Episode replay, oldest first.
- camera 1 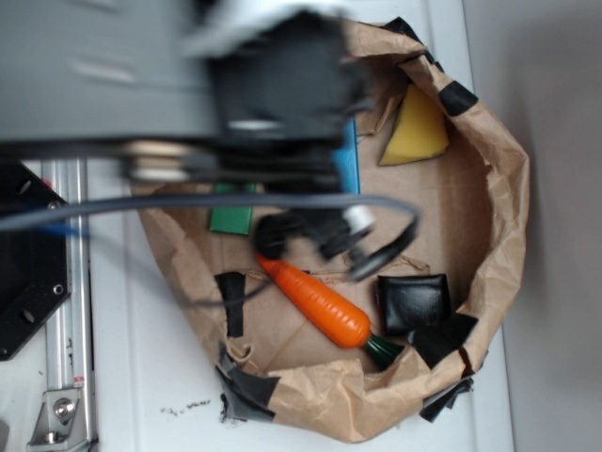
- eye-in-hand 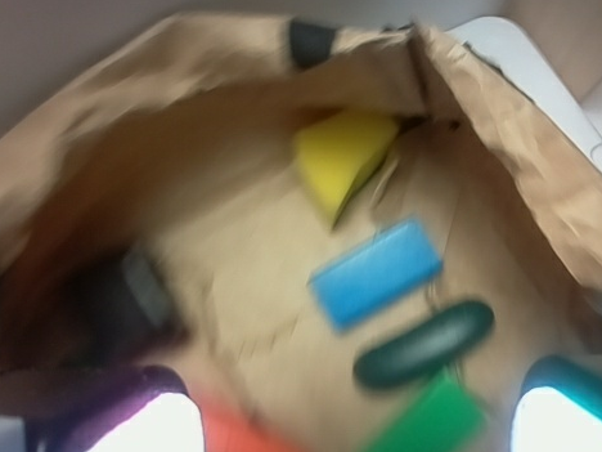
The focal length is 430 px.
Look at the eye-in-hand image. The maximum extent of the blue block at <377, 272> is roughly 0.059 metres.
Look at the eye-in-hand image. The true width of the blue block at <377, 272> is 0.030 metres.
